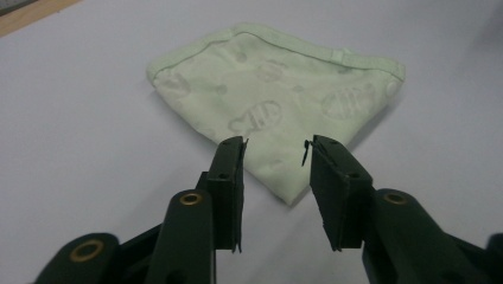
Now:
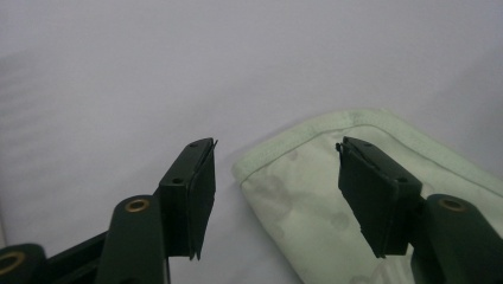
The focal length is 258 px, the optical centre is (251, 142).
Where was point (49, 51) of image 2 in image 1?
out of view
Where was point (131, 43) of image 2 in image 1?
[40, 171]
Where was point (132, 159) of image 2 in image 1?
out of view
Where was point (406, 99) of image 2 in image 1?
hidden
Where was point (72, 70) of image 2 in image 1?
out of view
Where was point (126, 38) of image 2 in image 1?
[34, 164]
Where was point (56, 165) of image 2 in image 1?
out of view
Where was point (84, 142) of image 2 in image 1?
out of view
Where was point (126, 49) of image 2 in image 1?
[34, 181]
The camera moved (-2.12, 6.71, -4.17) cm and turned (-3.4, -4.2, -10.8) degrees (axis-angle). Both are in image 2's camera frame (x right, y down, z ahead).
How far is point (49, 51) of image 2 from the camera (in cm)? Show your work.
Same point in image 1: out of view, so can't triangulate
Depth ≈ 21.0 cm
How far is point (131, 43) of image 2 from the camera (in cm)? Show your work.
Same point in image 1: (40, 171)
Lens distortion: small
Corrected for the turn = (40, 171) rotated by (3.4, 4.2, 10.8) degrees = (70, 118)
Shift in y = 118 − 43 = 75 px
Pixels from centre = 118 − 142 = -24 px
Depth = (focal length × move down − pixels from centre × move ahead) ÷ shift = (258 × 6.71 − (-24) × (-4.17)) ÷ 75 = (1731.18 − 100.08) ÷ 75 = 1631.1 ÷ 75 = 21.7 cm
